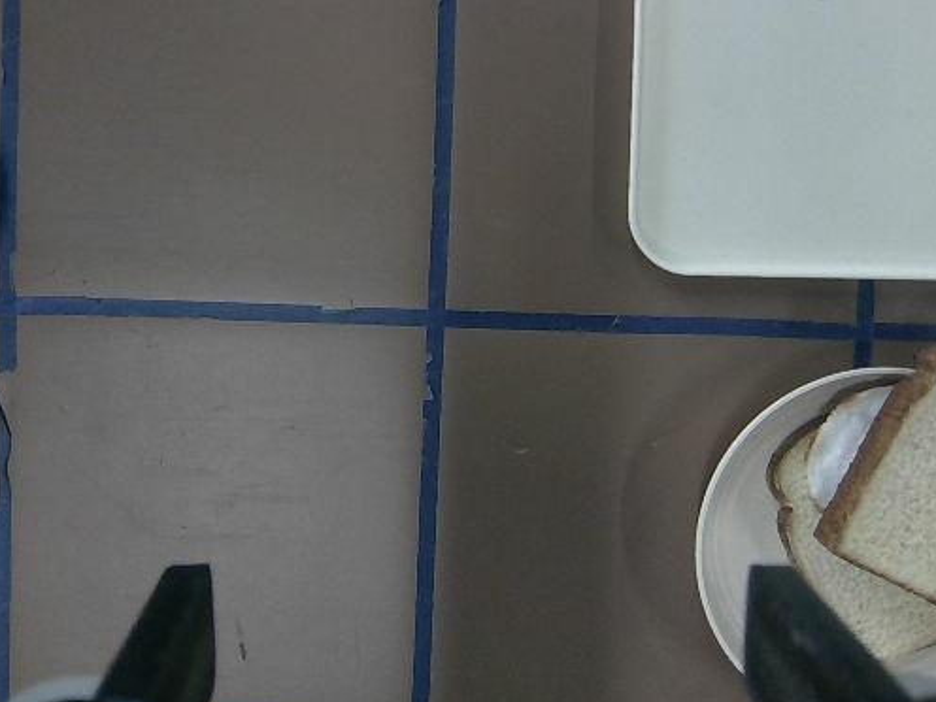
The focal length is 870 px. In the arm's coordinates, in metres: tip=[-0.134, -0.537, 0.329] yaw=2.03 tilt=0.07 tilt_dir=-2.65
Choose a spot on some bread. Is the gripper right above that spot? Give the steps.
Bread: pixel (914, 514)
Where the gripper would land: (429, 353)
Offset right in the image: about 0.251 m
Offset up in the image: about -0.082 m
Image right, in the arm's axes = (cos(yaw), sin(yaw)) = (cos(2.03), sin(2.03)) = (-0.443, 0.896)
Image up, in the arm's axes = (-sin(yaw), cos(yaw)) = (-0.896, -0.443)
Move = offset right * image right + offset up * image up = 0.251 * (-0.443, 0.896) + (-0.082) * (-0.896, -0.443) = (-0.038, 0.261) m
Goal = tip + move = (-0.134, -0.537) + (-0.038, 0.261) = (-0.172, -0.276) m
Distance to move = sqrt((-0.038)^2 + 0.261^2) = 0.264 m
Lined up (within 0.02 m)? 0.264 >= 0.02, so no
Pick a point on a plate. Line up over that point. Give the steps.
Plate: pixel (736, 519)
Where the gripper would land: (429, 353)
Offset right in the image: about 0.173 m
Offset up in the image: about -0.095 m
Image right, in the arm's axes = (cos(yaw), sin(yaw)) = (cos(2.03), sin(2.03)) = (-0.443, 0.896)
Image up, in the arm's axes = (-sin(yaw), cos(yaw)) = (-0.896, -0.443)
Move = offset right * image right + offset up * image up = 0.173 * (-0.443, 0.896) + (-0.095) * (-0.896, -0.443) = (0.008, 0.197) m
Goal = tip + move = (-0.134, -0.537) + (0.008, 0.197) = (-0.126, -0.340) m
Distance to move = sqrt(0.008^2 + 0.197^2) = 0.197 m
Lined up to begin with (within 0.02 m)? 0.197 >= 0.02, so no
